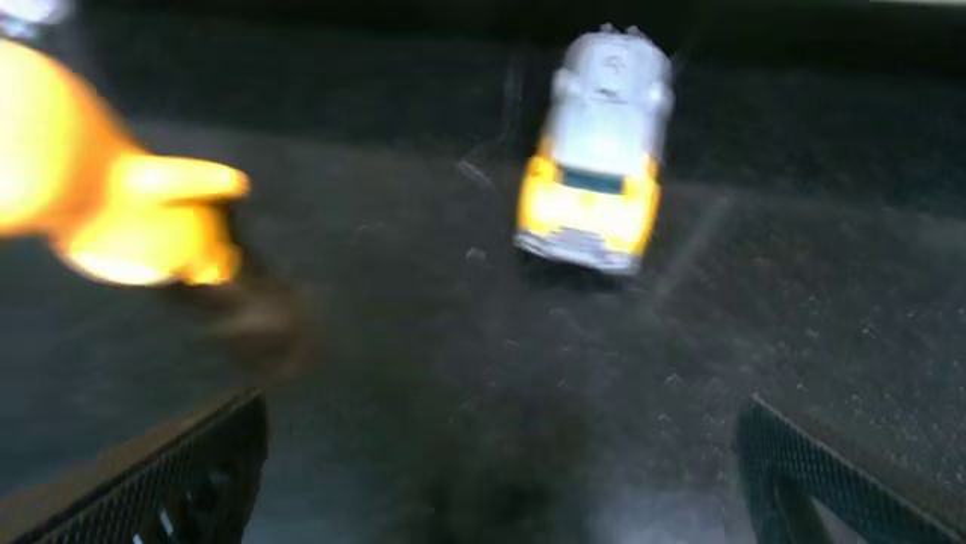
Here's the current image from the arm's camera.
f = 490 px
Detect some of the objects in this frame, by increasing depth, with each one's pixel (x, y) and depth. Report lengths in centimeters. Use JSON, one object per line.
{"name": "yellow plastic toy", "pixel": [115, 210], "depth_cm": 20.3}
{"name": "yellow and white toy car", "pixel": [590, 189], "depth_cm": 21.9}

